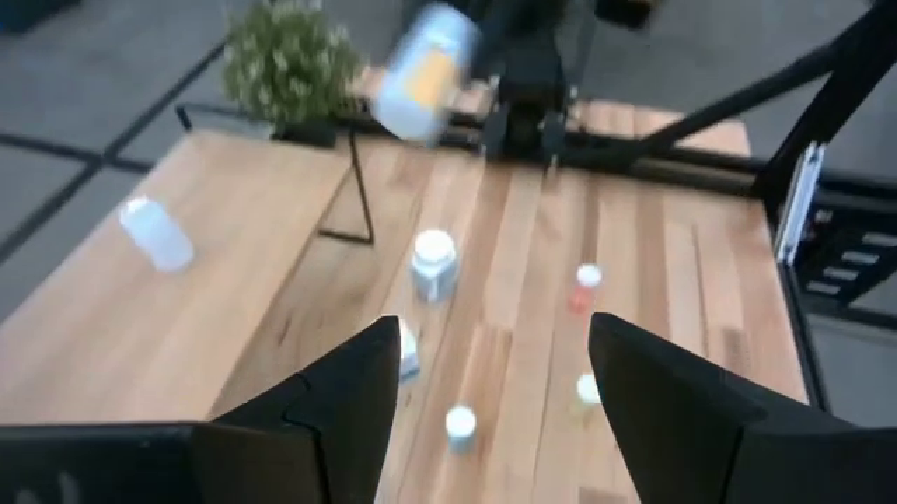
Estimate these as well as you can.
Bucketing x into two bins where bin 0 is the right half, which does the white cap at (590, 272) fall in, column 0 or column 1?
Column 0.

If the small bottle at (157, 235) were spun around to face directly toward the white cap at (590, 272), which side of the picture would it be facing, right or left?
Right.

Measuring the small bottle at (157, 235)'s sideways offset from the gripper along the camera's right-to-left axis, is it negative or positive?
Positive.

